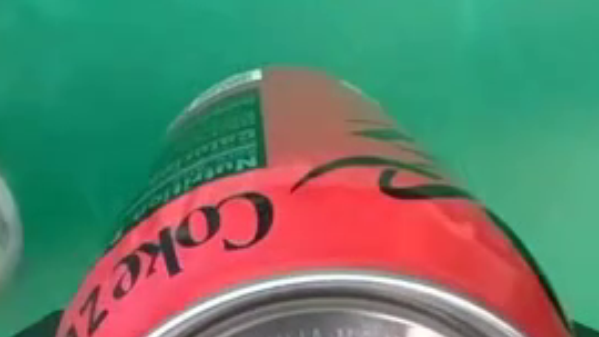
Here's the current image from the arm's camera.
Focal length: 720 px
Estimate depth: the point at x=344, y=174.
A. 12.4 centimeters
B. 8.1 centimeters
C. 5.3 centimeters
D. 19.1 centimeters
B
how far apart the point at x=47, y=23 and the point at x=391, y=165
A. 17.9 centimeters
B. 25.7 centimeters
A
Judge whether the point at x=391, y=165 lies more than 20 centimeters away from the camera.
A. Yes
B. No
B
I need to know: is the point at x=240, y=327 over 4.4 centimeters from the camera?
A. Yes
B. No
A
Of the point at x=47, y=23 and the point at x=387, y=322, which sits deeper in the scene?
A. the point at x=387, y=322
B. the point at x=47, y=23
B
From this vantage point, how far off is the point at x=72, y=136?
A. 35.0 centimeters
B. 23.7 centimeters
B
From the camera, how far is the point at x=455, y=227?
A. 12.1 centimeters
B. 7.8 centimeters
C. 28.9 centimeters
D. 18.7 centimeters
B
Based on this photo, what's the distance between the point at x=387, y=322 and the point at x=344, y=174, in cm?
1.8 centimeters
